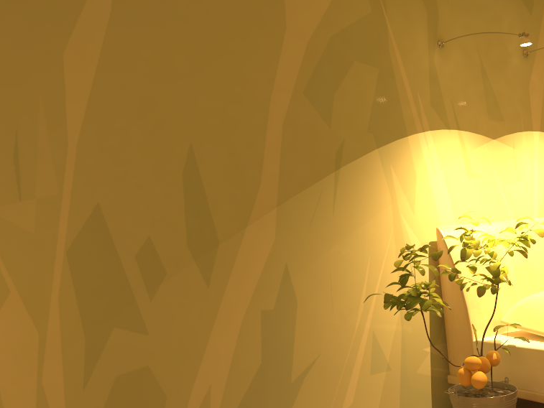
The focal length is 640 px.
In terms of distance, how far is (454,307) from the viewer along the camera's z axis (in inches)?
112

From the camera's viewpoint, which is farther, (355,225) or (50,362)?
(355,225)

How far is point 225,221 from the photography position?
8.19 ft

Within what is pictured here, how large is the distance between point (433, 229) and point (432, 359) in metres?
0.60

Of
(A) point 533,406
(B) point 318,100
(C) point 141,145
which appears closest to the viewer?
(C) point 141,145

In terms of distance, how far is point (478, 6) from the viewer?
10.7ft

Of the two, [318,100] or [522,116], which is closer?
[318,100]

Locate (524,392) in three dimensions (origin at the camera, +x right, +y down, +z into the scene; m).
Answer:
(1.01, 0.76, 2.50)

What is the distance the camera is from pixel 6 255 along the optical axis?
213cm

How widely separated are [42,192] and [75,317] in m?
0.44

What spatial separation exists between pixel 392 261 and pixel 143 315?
1150 millimetres

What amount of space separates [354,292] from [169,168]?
0.96m

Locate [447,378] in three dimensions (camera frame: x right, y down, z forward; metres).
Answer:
(0.82, 0.82, 2.94)

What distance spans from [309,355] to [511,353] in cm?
83

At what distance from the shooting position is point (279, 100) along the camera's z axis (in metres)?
2.66

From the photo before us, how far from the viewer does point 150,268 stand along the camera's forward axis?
7.69ft

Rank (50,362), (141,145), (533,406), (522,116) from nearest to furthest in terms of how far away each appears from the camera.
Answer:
1. (50,362)
2. (141,145)
3. (533,406)
4. (522,116)

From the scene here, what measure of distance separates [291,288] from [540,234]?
39.6 inches

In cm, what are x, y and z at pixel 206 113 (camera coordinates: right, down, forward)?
(-25, -35, 250)

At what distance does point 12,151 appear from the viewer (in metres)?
2.17

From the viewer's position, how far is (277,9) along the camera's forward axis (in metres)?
2.69

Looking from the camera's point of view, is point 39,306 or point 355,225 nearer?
point 39,306

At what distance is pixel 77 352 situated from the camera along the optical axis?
220 cm
